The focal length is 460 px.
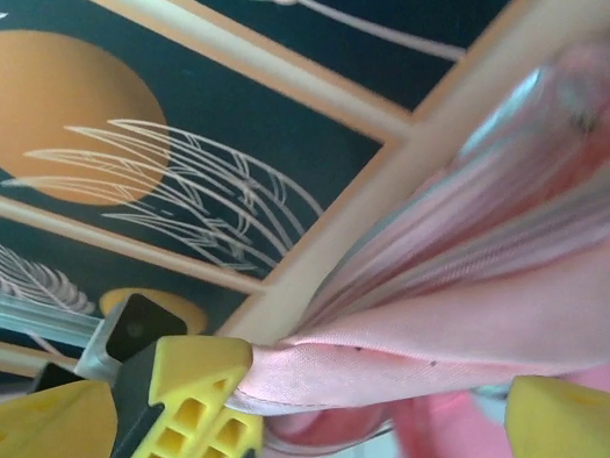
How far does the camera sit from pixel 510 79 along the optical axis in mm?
423

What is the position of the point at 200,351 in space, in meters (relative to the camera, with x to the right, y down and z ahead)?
(-0.040, 0.047, 0.176)

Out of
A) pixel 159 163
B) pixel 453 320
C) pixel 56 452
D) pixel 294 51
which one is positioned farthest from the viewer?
pixel 159 163

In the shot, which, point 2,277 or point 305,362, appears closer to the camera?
point 305,362

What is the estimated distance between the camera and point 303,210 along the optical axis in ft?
1.884

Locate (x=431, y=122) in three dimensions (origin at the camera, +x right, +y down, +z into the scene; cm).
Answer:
(12.8, -10.7, 46.5)

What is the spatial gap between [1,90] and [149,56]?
16.2 centimetres

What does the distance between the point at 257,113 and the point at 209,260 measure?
26.9 cm

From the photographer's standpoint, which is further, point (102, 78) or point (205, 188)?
point (205, 188)

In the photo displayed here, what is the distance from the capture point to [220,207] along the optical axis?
0.574 m

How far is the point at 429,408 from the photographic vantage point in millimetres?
320

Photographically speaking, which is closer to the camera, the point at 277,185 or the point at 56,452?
the point at 56,452

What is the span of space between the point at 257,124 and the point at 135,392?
1.151 feet

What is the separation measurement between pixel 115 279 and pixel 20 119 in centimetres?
29.8

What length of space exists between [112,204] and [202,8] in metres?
0.289

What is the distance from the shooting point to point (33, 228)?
61.2 cm

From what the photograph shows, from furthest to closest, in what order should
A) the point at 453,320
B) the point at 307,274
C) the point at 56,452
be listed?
1. the point at 307,274
2. the point at 453,320
3. the point at 56,452

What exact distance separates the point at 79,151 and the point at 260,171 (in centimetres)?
20.4

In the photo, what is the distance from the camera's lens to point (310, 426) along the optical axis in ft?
0.738

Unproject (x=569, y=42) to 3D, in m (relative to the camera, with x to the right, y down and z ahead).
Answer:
(0.227, -0.160, 0.393)

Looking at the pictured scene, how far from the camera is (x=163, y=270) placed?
0.680 m

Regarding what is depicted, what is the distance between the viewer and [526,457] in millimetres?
87

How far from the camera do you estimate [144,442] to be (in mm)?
157
